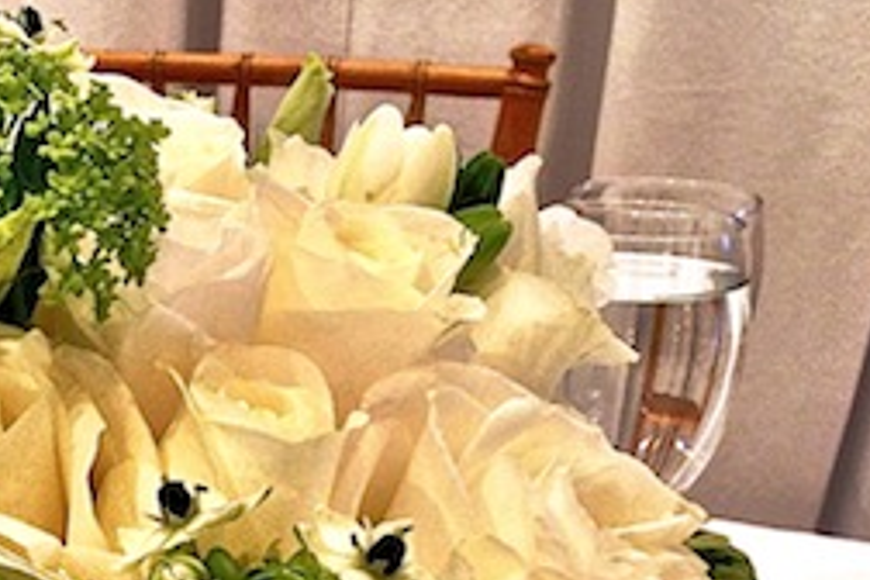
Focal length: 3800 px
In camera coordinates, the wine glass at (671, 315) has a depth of 1224 millimetres.
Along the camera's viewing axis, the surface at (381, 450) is 791 millimetres out.
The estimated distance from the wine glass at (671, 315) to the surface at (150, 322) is 479 millimetres.
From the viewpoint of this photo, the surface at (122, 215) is 764 millimetres away.
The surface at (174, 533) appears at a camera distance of 748 millimetres.
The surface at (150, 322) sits 789 millimetres from the camera.
